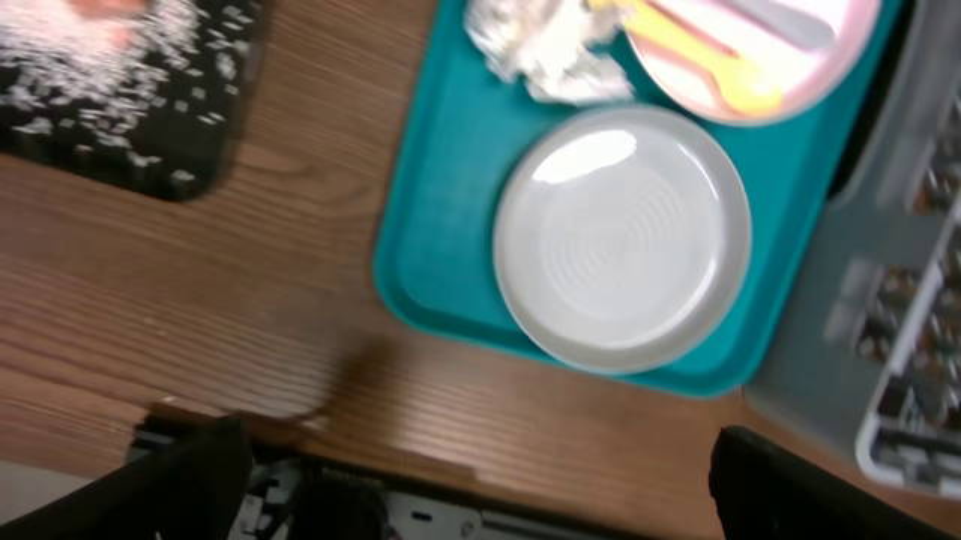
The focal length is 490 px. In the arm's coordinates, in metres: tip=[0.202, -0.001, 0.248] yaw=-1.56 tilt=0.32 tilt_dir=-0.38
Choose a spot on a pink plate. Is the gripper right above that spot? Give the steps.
Pink plate: at (808, 72)
Where the gripper would land: (435, 261)
Offset right in the picture ~ 0.262 m
Offset up in the picture ~ 0.135 m
Picture right, in the arm's axes = (cos(yaw), sin(yaw)) = (cos(-1.56), sin(-1.56)) = (0.011, -1.000)
Picture up, in the arm's axes = (-sin(yaw), cos(yaw)) = (1.000, 0.011)
Move = offset right * picture right + offset up * picture up = 0.262 * (0.011, -1.000) + 0.135 * (1.000, 0.011) = (0.138, -0.261) m
New position = tip + move = (0.202, -0.001) + (0.138, -0.261) = (0.340, -0.262) m
Length of the move = sqrt(0.138**2 + (-0.261)**2) = 0.295 m
Lined up (within 0.02 m)? 0.295 >= 0.02, so no
